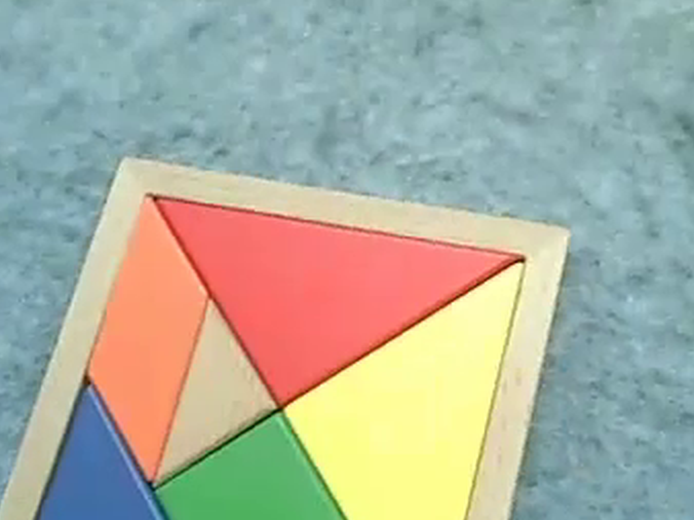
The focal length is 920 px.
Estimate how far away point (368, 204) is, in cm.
23.5
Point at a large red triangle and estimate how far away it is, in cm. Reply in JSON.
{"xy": [309, 296], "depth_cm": 22.8}
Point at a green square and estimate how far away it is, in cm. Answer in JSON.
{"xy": [255, 514], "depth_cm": 21.4}
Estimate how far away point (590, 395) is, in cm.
22.5
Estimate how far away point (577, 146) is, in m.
0.244
